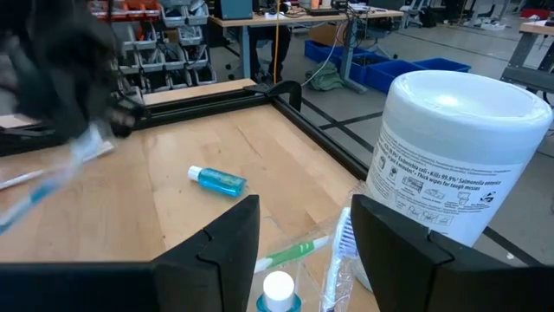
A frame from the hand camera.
For the container at <466, 122>, what's the left/right correction for the gripper? Reply in plain English.
Should be 4.2 inches right.
how much further forward from the gripper tips to the toothbrush at <303, 248>
Reply in plain English.
3.7 inches from the fingertips.
As viewed from the wrist camera, by how much is the container at <466, 122> above or below the gripper's line? Reply in plain English.
You need 0.6 inches up.
Robot, how far forward along the tool axis is the container at <466, 122> from your fingertips? Reply in plain English.
Looks like 2.9 inches.
